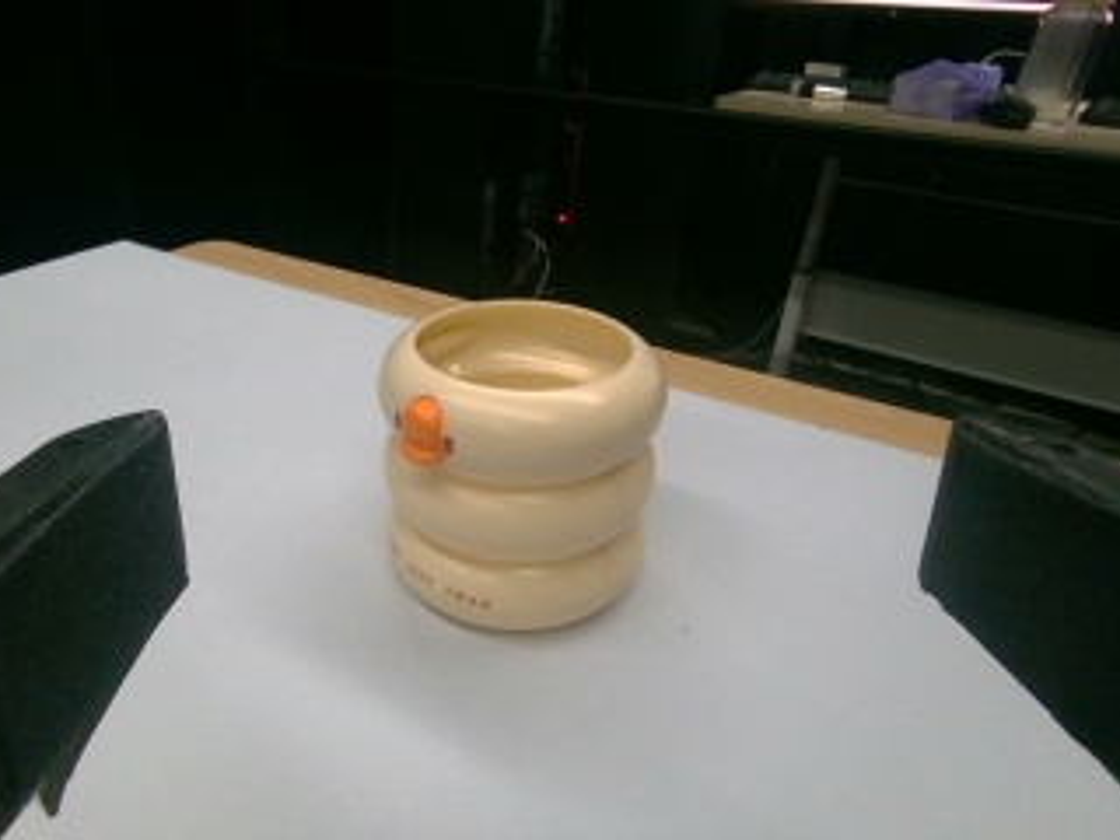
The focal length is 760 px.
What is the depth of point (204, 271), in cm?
61.7
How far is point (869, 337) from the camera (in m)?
1.624
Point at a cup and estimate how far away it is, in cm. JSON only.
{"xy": [519, 463], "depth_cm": 23.9}
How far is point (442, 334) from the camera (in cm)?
29.0
